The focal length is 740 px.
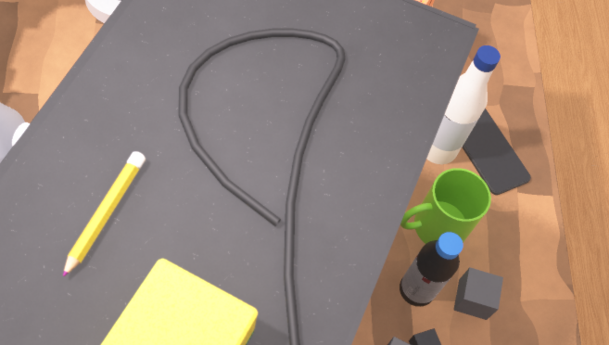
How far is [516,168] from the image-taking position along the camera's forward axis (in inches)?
44.50

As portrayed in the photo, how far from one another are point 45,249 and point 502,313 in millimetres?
712

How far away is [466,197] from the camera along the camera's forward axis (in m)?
1.05

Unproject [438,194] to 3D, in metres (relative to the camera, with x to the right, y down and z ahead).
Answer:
(0.195, 0.032, 1.069)

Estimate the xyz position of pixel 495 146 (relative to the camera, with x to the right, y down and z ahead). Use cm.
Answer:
(29.6, -3.9, 114.5)

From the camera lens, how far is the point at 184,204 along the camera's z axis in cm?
51.5

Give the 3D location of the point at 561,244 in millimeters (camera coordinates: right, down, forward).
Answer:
(378, 106, 1085)

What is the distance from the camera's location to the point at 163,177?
52.3 centimetres

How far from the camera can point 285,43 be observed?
0.59 metres

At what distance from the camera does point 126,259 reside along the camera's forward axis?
0.49 m

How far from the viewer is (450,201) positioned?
1.09m

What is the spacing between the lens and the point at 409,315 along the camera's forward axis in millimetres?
1004

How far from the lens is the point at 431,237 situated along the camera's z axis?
1037 millimetres
